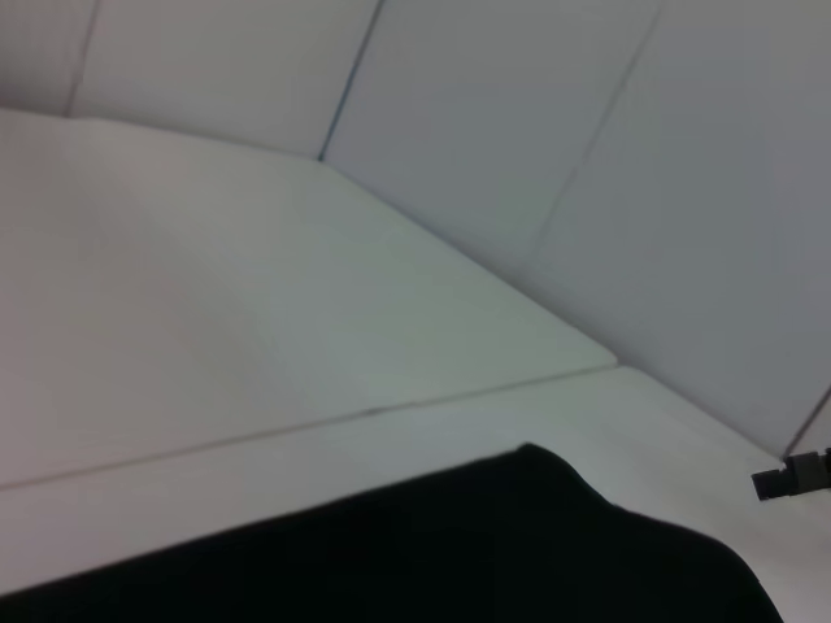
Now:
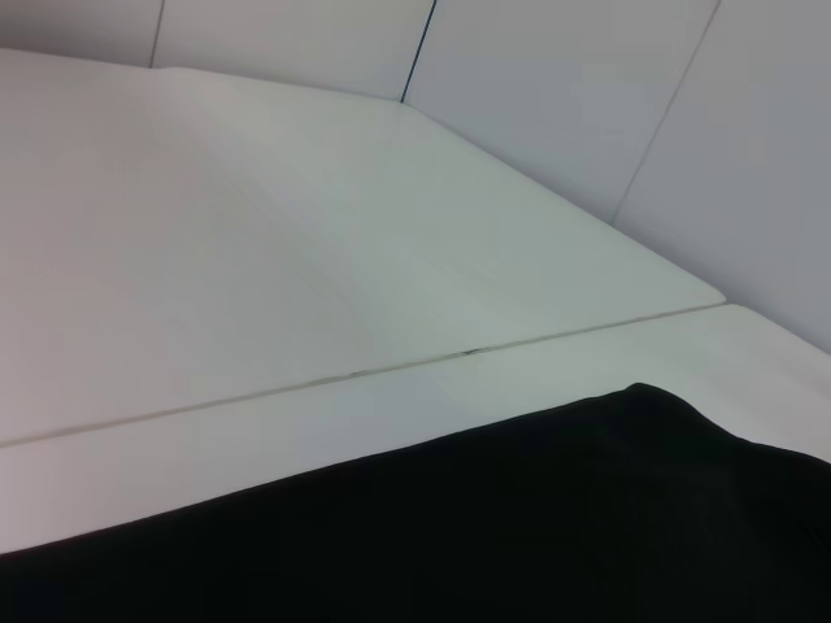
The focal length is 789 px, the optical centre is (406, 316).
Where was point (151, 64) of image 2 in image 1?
[67, 113]
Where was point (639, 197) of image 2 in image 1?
[541, 262]
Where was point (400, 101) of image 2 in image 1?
[318, 159]
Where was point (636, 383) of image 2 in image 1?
[526, 443]
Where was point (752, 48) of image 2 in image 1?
[643, 131]
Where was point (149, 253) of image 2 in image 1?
[54, 309]
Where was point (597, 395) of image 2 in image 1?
[491, 454]
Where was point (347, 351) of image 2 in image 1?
[249, 410]
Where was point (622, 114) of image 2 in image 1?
[526, 184]
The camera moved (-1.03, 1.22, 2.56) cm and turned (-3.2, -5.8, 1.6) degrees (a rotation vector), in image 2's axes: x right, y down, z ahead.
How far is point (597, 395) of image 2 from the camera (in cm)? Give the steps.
In image 1: (491, 454)
Lens distortion: small
Without the rotation = (491, 454) rotated by (3.2, 5.8, -1.6) degrees = (575, 407)
Parallax in x = 575 - 597 = -22 px
Pixels from centre = 575 - 406 = 169 px
Depth = (focal length * move right - pixels from centre * move ahead) / parallax = (789 * (-1.03) - 169 * 2.56) / (-22) = (-812.67 - 432.64) / (-22) = -1245.31 / (-22) = 56.6 cm
